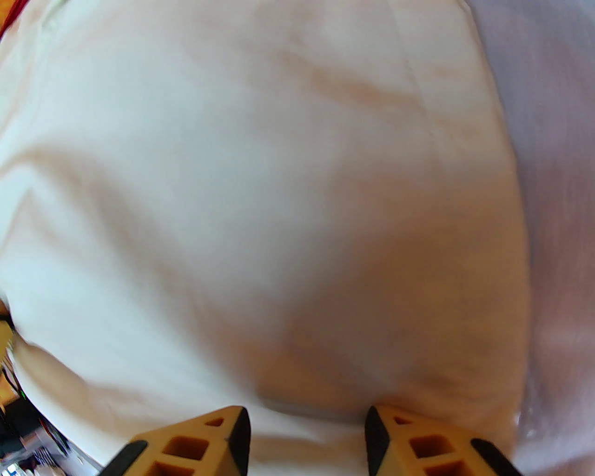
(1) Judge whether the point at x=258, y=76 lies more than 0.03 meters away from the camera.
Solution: Yes
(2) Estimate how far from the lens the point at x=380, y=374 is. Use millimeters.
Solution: 85 millimeters
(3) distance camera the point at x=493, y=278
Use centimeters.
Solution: 7 centimeters
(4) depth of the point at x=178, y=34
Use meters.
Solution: 0.08 meters
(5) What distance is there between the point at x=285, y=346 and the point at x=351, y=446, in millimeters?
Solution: 44 millimeters
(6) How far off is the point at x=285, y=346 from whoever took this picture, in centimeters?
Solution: 9 centimeters
